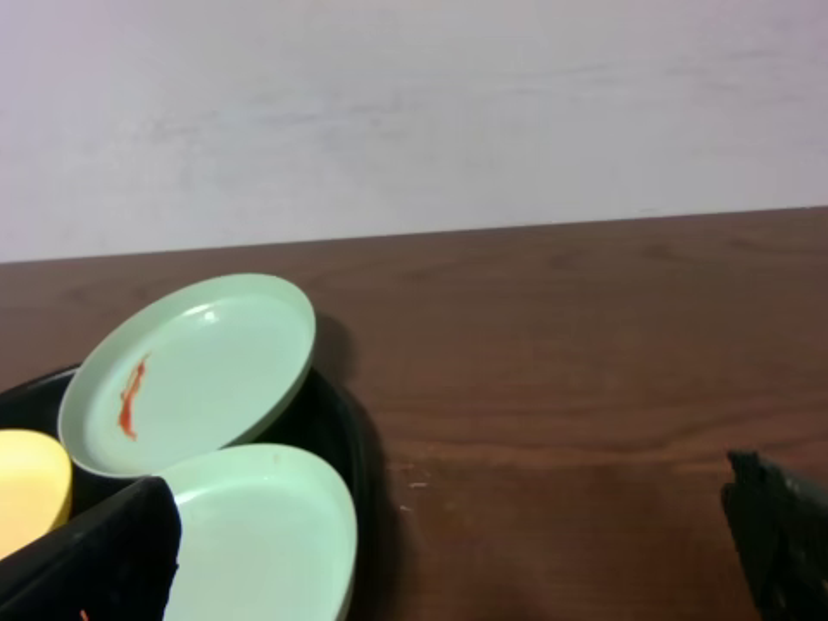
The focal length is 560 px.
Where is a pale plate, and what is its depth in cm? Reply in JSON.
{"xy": [218, 342], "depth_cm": 42.2}
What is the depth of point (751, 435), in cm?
31.4
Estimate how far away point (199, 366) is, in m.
0.407
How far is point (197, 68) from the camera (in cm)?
56.5
